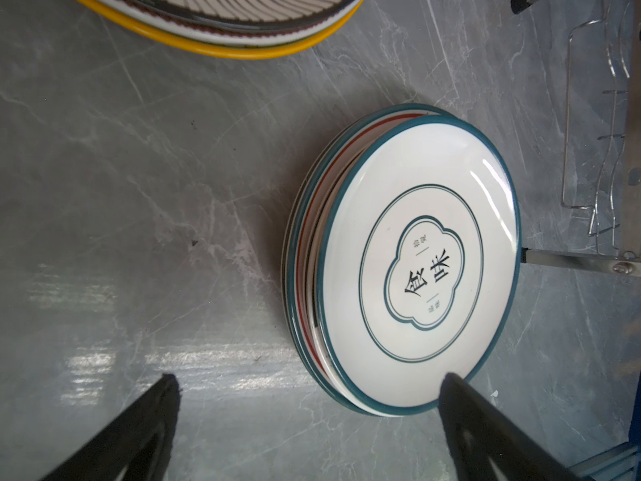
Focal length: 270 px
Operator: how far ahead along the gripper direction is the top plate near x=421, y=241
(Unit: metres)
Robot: 0.101 m
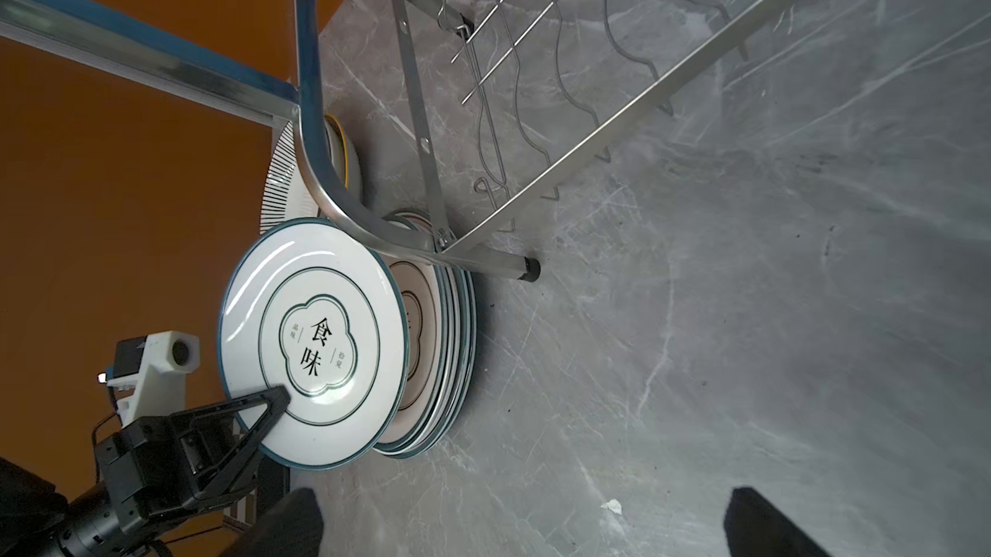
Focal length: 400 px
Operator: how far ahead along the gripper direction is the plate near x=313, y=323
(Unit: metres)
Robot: 0.218 m
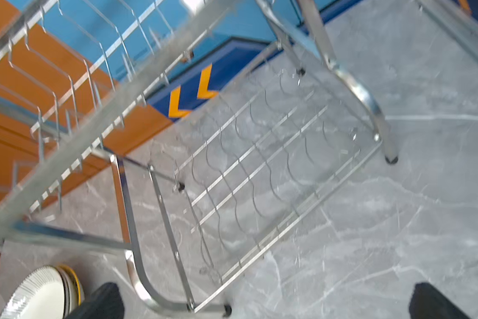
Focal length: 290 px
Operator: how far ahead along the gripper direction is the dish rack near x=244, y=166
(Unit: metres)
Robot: 0.373 m
